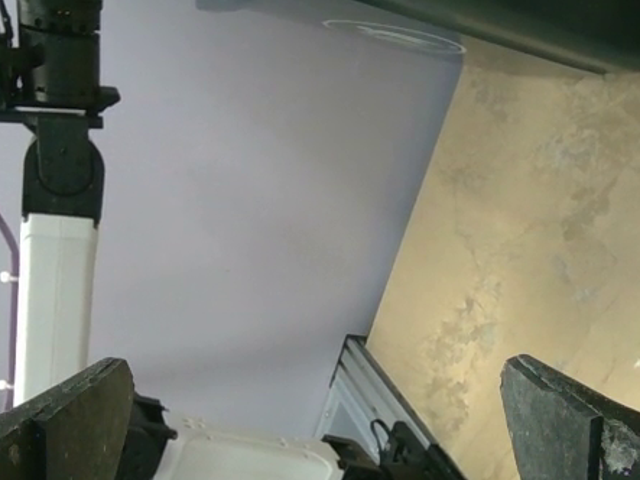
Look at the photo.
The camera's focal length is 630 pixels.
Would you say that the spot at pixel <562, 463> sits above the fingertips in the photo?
No.
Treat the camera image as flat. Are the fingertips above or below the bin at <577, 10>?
The fingertips appear below the bin at <577, 10> in the camera image.
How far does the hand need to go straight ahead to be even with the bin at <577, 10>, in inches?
Looks like 14.8 in.
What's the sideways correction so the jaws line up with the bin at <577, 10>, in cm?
19.3 cm to the right, approximately.
